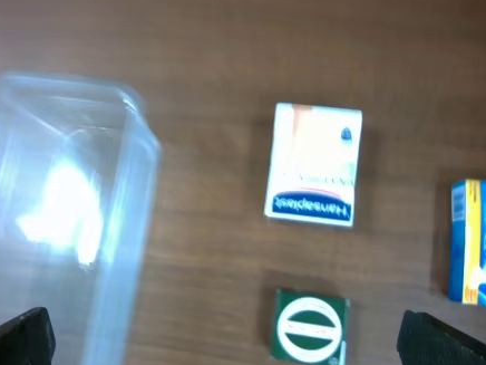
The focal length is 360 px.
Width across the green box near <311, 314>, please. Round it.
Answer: Something like 6 cm.
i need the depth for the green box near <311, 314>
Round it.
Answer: 33 cm, roughly.
